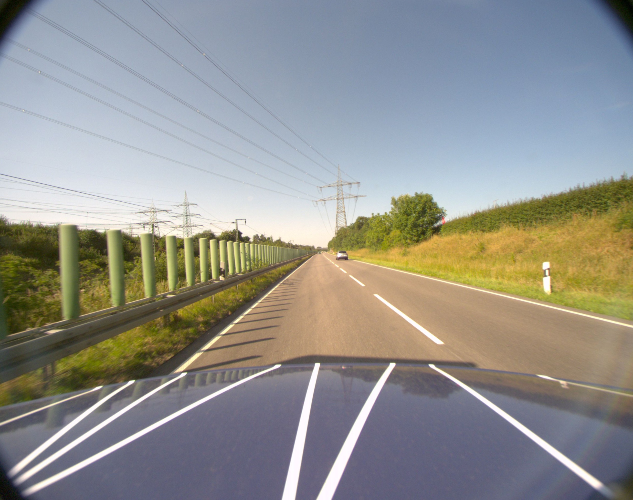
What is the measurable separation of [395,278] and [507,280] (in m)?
4.70

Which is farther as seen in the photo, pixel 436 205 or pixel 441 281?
pixel 436 205

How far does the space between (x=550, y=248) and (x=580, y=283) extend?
4431mm

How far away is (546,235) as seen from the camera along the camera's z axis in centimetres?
1268

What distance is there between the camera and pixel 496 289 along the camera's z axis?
8.21 meters

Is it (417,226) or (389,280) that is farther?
(417,226)

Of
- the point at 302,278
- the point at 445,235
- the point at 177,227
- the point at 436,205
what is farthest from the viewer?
the point at 177,227

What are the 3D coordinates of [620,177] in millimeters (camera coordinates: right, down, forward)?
(14798, -3637, 10861)

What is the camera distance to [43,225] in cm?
3119

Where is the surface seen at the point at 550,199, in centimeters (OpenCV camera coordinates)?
(1455, -332, 1388)

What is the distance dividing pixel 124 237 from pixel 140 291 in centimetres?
5065

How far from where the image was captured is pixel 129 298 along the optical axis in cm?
666

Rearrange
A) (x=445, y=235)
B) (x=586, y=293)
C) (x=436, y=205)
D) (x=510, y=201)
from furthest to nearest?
(x=436, y=205) > (x=445, y=235) > (x=510, y=201) > (x=586, y=293)

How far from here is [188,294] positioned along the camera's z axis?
539 centimetres

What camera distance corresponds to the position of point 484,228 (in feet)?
61.7

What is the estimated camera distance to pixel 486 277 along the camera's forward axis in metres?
10.9

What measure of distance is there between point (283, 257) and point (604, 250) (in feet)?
58.0

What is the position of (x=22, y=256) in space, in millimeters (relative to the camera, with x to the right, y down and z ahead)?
(-33113, 446, 24896)

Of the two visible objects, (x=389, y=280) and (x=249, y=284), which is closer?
(x=249, y=284)

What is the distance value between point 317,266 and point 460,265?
42.8ft

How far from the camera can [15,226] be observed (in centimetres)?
2992

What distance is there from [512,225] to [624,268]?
1019 centimetres

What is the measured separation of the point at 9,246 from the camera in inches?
975
